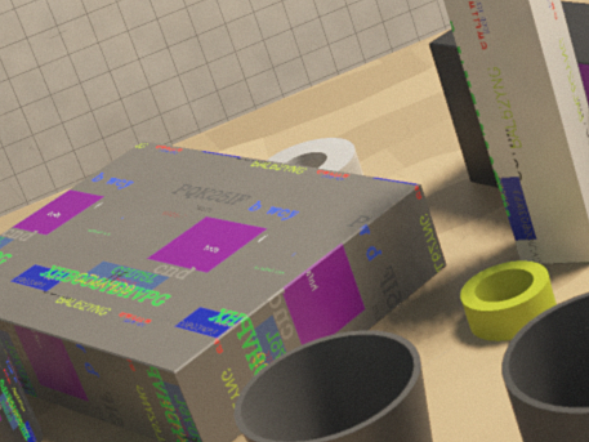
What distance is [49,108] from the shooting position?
1.35 m

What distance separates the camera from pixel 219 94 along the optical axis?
138.3 cm

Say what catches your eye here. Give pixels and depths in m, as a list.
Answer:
- box [193, 282]: 0.919 m

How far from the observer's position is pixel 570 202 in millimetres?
899

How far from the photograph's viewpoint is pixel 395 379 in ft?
2.47

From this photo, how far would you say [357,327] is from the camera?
0.92 m

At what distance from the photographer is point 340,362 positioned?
76.4cm

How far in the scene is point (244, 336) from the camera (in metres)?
0.87
